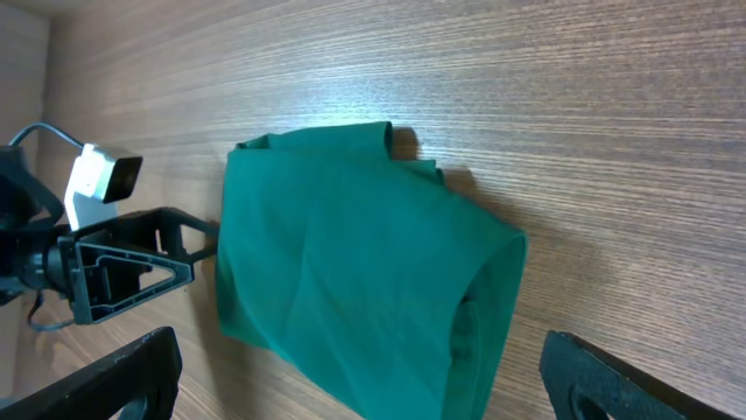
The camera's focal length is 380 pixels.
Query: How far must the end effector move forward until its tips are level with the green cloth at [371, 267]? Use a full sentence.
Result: Ignoring sideways offset, the green cloth at [371, 267] is ahead of the fingertips along the tool axis by 110 millimeters.
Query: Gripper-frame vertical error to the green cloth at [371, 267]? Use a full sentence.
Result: For the arm to point straight at the green cloth at [371, 267], its up/down shift in gripper coordinates is 49 millimeters down.
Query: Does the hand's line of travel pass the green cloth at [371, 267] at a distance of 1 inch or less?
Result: Nope
